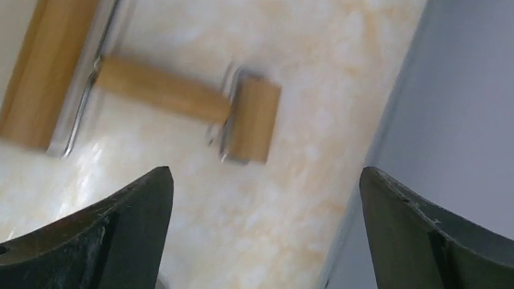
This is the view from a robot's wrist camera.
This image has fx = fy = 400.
How far does the hand have to reach forward to get level with the wooden roller @ column 140, row 82 (centimetres)? Tell me briefly.
Looks like 10.0 cm.
Is the gripper pointing at the wooden roller @ column 140, row 82 tightly enough, meaning within 4 cm? True or false?
false
